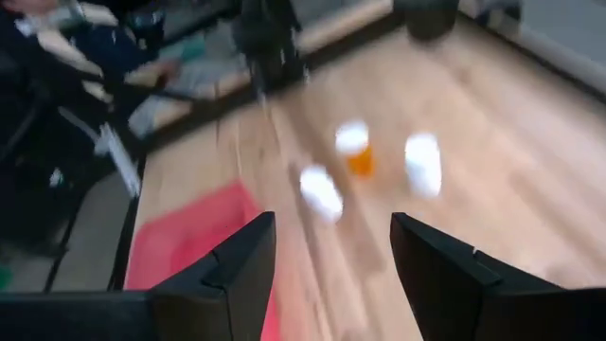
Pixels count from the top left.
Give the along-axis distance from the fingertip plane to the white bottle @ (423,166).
about 24.0 cm
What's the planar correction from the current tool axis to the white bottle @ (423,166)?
12.4 cm right; 6.5 cm down
